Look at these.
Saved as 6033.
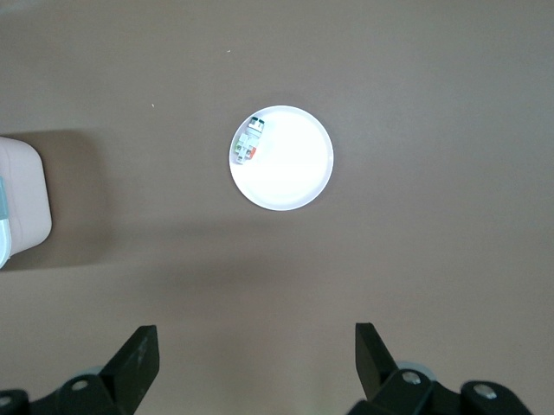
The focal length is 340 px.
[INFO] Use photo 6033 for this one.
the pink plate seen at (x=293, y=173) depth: 60.9 cm.
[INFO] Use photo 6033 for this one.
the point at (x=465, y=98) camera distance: 58.8 cm.
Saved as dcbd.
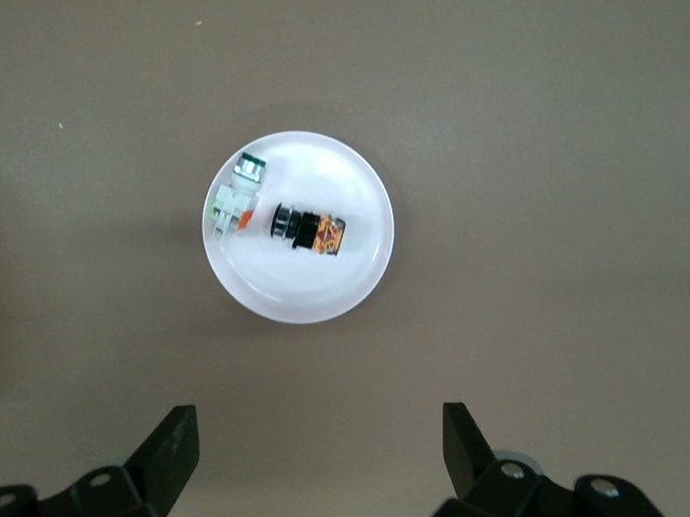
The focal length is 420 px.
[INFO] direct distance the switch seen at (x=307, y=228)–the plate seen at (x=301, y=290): 7.3 cm.
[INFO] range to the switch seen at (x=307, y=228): 38.5 cm.
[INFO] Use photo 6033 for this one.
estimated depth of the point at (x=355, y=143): 60.2 cm.
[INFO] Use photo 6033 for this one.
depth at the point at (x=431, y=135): 59.7 cm.
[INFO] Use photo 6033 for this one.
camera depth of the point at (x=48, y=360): 66.8 cm.
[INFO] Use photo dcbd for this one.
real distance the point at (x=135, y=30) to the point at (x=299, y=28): 15.3 cm.
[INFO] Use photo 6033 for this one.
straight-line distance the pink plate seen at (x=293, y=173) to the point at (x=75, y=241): 43.7 cm.
